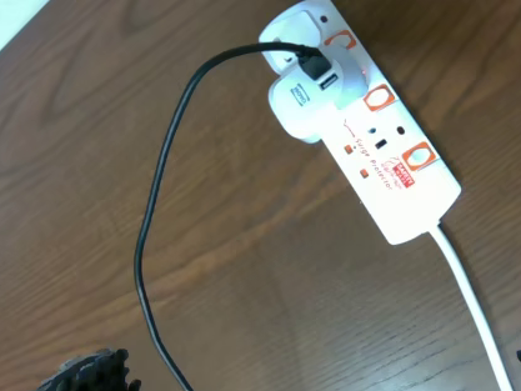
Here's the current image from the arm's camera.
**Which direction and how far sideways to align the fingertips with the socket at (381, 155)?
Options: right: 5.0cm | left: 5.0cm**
right: 5.0cm

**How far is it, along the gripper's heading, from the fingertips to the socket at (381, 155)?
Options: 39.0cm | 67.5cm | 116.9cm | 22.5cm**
22.5cm

